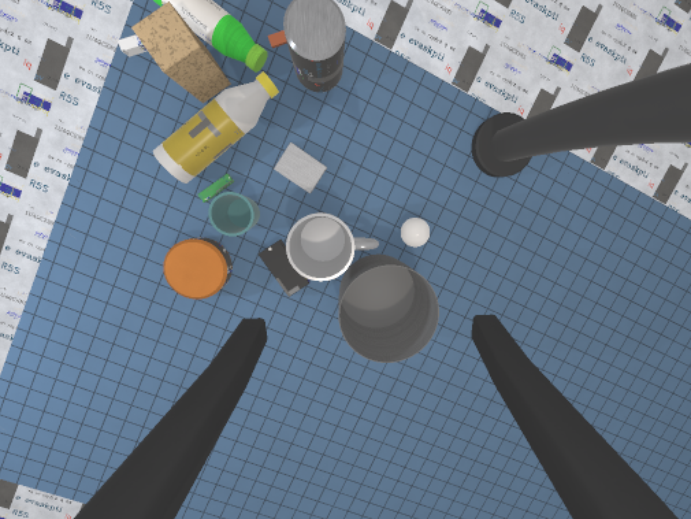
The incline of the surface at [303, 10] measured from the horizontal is 0 deg.
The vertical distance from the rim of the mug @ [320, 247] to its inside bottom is 4.1 in.
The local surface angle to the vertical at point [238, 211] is 90 deg.
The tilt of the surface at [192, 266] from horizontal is 0 deg.
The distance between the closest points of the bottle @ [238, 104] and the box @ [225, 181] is 0.8 in.
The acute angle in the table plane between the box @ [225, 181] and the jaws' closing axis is 34 deg.
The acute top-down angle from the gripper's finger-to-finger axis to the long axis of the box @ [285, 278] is 58 deg.
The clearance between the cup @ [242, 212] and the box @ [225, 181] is 0.7 in.
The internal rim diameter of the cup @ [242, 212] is 1.9 in.
